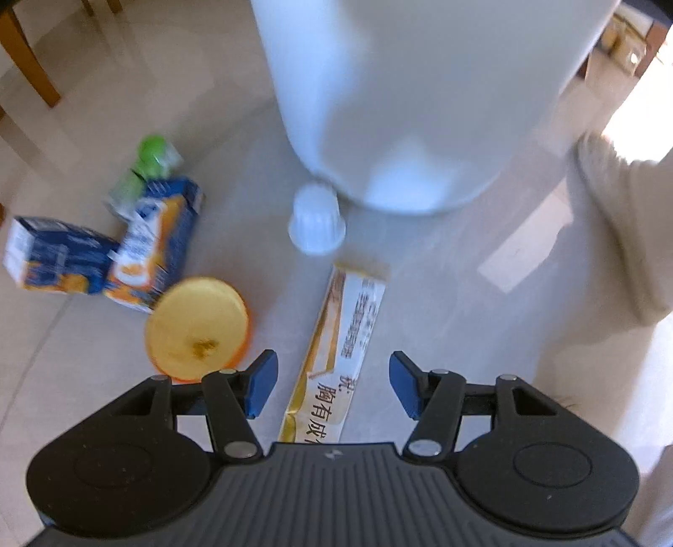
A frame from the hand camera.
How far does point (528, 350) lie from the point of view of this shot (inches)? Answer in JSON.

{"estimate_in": 8.3}

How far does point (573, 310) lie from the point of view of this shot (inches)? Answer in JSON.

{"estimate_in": 8.7}

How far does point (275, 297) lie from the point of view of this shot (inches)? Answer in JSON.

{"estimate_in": 9.0}

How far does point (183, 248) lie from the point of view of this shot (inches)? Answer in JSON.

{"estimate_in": 9.3}

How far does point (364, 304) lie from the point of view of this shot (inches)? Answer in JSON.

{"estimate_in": 8.8}

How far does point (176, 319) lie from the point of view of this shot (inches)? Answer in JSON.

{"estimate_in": 8.0}

